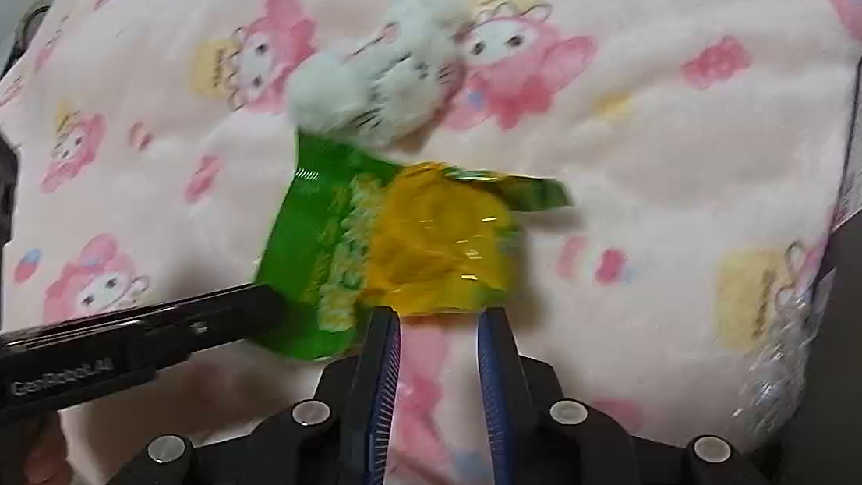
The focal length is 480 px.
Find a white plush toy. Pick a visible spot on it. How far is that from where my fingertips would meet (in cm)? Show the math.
Where the fingertips would meet: at (440, 327), depth ≈ 12.9 cm
White plush toy: at (378, 76), depth ≈ 21.6 cm
Forward = object depth - fingertip depth = 21.6 - 12.9 = 8.7 cm
Right of the fingertips ≈ -2.8 cm
Down from the fingertips ≈ -9.1 cm
Total distance = sqrt(forward^2 + right^2 + down^2) = sqrt(8.7^2 + (-2.8)^2 + (-9.1)^2) = 12.9 cm
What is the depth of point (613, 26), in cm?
21.1
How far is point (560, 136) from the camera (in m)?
0.204
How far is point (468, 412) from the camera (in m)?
0.170
